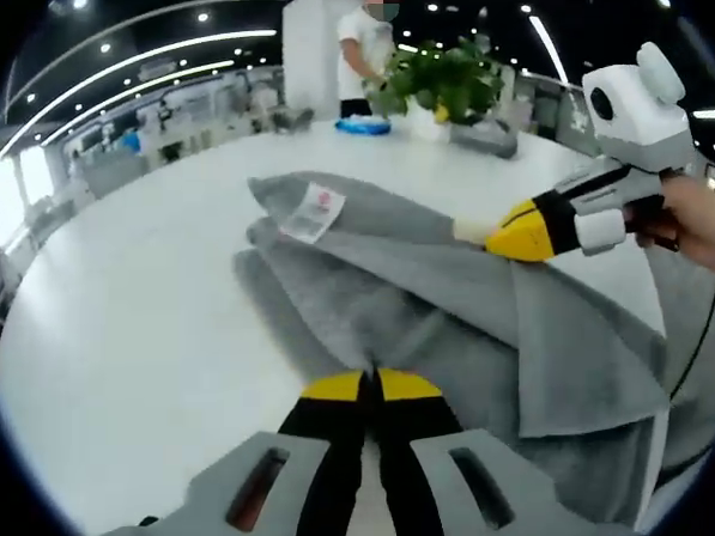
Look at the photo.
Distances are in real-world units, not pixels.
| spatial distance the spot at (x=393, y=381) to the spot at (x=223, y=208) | 12.5 inches. |
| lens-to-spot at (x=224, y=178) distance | 16.7 inches. |
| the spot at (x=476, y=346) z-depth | 5.0 inches. |
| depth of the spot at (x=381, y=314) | 5.7 inches. |
